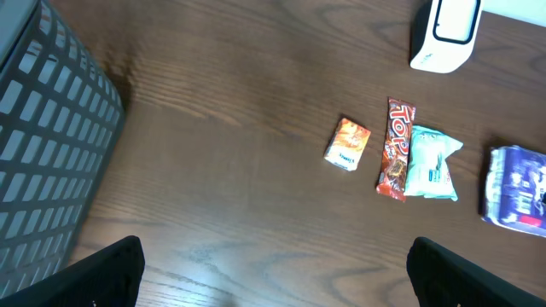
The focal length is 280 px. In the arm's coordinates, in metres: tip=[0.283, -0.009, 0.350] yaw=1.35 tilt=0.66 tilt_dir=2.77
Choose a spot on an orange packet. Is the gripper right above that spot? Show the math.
Orange packet: pixel (350, 140)
Spot straight below the gripper: (246, 217)
Gap right in the picture ≈ 0.165 m
Gap up in the picture ≈ 0.127 m
Picture right, in the arm's axes = (cos(yaw), sin(yaw)) = (cos(1.35), sin(1.35)) = (0.219, 0.976)
Picture up, in the arm's axes = (-sin(yaw), cos(yaw)) = (-0.976, 0.219)
Move = gap right × picture right + gap up × picture up = 0.165 × (0.219, 0.976) + 0.127 × (-0.976, 0.219) = (-0.088, 0.189) m
Target = tip + move = (0.283, -0.009) + (-0.088, 0.189) = (0.195, 0.180) m
Length of the move = √((-0.088)² + 0.189²) = 0.208 m
Lined up (within 0.02 m)? 0.208 ≥ 0.02, so no
